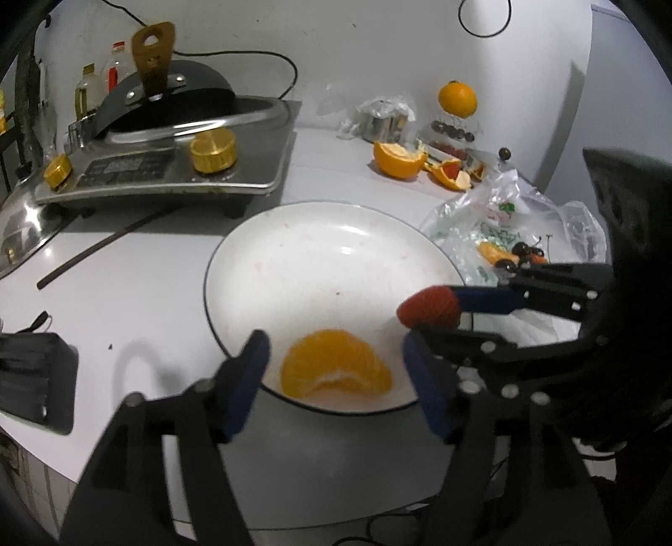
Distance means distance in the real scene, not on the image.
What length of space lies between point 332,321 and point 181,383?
0.107 metres

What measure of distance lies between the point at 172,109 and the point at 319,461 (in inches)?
16.18

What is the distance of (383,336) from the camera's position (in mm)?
166

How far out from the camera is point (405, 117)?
469 millimetres

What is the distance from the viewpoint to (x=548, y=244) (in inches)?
11.15

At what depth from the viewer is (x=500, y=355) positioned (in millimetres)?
91

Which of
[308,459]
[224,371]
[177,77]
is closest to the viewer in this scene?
[224,371]

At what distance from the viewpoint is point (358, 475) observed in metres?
0.106

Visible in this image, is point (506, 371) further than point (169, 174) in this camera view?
No

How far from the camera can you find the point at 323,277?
0.199 m

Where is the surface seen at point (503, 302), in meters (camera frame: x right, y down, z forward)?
(0.104, 0.019, 0.134)

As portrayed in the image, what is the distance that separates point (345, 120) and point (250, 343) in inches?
25.18

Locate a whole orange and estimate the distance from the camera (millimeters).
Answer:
[458, 99], 431 millimeters

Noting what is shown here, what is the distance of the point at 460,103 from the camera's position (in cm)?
43.6

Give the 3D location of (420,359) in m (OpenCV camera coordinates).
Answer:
(0.034, 0.035, 0.094)

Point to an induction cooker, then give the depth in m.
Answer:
(168, 164), 0.179 m

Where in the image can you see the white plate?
(328, 252)

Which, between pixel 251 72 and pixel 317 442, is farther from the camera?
pixel 251 72

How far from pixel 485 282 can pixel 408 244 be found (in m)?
0.102

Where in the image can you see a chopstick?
(102, 245)

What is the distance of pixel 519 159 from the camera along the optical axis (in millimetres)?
704
